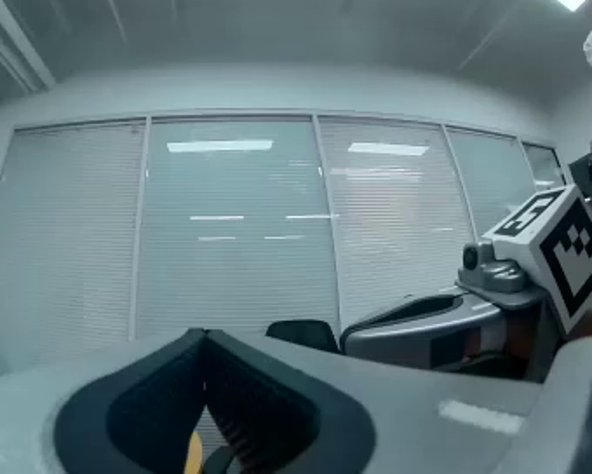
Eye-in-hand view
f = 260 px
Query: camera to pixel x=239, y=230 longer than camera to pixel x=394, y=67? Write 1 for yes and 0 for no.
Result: 0
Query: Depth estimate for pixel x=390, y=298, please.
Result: Approx. 1.55 meters
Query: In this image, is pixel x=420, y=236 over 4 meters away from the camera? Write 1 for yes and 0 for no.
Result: 0
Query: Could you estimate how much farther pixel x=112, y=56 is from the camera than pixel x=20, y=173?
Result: Approx. 0.31 meters
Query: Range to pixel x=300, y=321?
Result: Approx. 1.36 meters
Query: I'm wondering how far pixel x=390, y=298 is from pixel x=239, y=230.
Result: Approx. 0.93 meters
